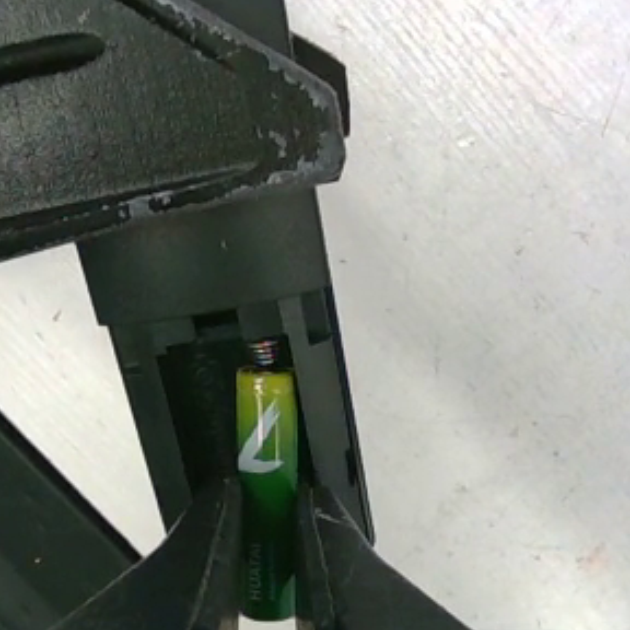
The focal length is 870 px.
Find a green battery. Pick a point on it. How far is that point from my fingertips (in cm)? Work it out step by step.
Where the fingertips would meet: pixel (267, 499), depth ~ 14.9 cm
Green battery: pixel (267, 399), depth ~ 14.1 cm
Ahead = object depth - fingertip depth = 14.1 - 14.9 = -0.8 cm
Right of the fingertips ~ 0.0 cm
Down from the fingertips ~ -1.7 cm
Distance = sqrt(ahead**2 + right**2 + down**2) = sqrt((-0.8)**2 + 0.0**2 + (-1.7)**2) = 1.9 cm
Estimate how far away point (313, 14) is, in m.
0.263
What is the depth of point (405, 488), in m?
0.303
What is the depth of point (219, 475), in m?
0.153
